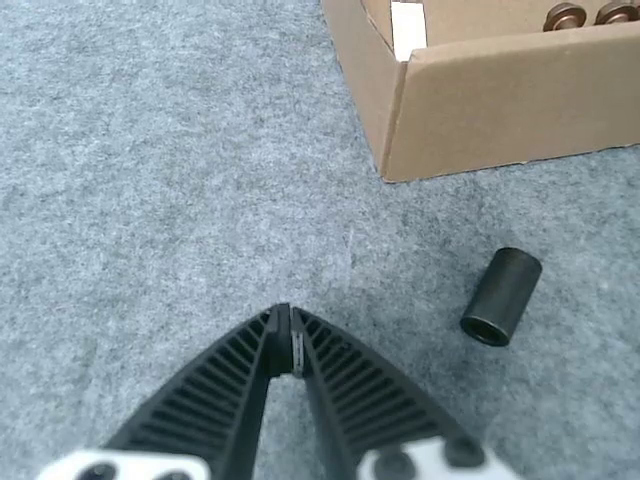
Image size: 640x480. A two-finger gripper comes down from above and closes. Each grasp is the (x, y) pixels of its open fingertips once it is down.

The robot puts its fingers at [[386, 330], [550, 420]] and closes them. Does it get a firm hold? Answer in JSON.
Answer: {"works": false, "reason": "misses"}

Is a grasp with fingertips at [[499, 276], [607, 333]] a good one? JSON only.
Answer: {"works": false, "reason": "finger_hits_object"}

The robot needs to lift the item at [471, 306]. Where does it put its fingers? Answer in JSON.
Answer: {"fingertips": [[447, 273], [548, 327]]}

